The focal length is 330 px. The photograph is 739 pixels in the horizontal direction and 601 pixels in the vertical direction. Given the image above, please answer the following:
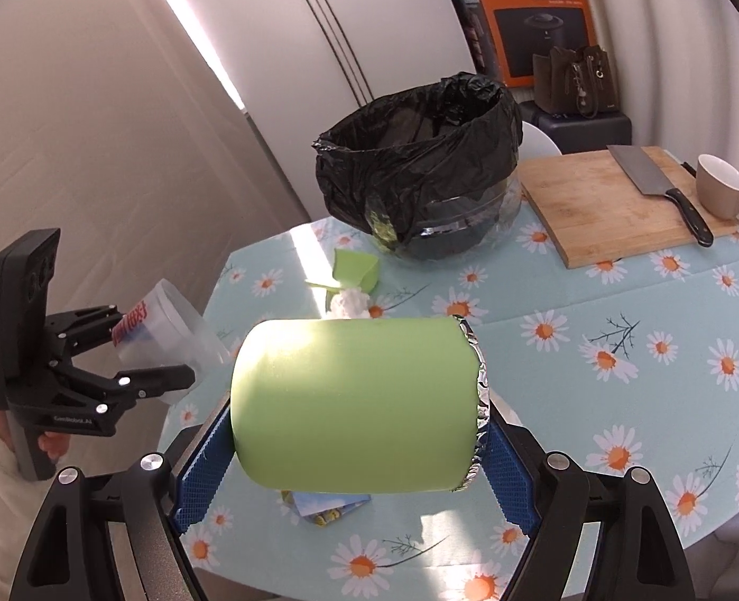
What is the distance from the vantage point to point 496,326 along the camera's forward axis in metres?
0.333

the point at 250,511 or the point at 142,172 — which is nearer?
the point at 250,511

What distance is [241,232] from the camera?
3.512 ft

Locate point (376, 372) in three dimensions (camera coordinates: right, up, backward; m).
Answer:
(0.002, -0.021, -0.096)

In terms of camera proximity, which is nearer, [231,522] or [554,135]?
[231,522]

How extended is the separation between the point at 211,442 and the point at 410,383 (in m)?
0.063

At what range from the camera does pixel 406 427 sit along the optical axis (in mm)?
90

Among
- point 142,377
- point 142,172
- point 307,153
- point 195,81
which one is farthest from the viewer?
point 307,153

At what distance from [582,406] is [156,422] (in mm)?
778

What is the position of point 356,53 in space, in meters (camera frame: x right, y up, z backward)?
(-0.035, 1.003, -1.043)

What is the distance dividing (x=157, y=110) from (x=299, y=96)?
0.654 metres

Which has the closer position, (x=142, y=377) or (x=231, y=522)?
(x=142, y=377)

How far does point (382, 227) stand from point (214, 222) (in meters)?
0.788

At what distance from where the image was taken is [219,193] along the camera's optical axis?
979mm

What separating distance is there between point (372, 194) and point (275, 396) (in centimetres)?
26.7

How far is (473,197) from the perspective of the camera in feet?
1.018

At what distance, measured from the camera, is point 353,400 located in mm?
92

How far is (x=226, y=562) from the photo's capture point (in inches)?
9.53

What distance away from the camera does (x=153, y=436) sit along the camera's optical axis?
22.14 inches

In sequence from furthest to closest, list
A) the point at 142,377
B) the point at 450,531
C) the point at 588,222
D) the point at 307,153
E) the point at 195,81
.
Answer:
1. the point at 307,153
2. the point at 195,81
3. the point at 588,222
4. the point at 450,531
5. the point at 142,377

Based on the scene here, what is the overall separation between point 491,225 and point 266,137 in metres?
1.317

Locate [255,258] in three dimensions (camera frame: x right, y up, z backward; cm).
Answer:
(-22.3, 8.4, -61.0)

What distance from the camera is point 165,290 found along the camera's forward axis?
0.632 feet
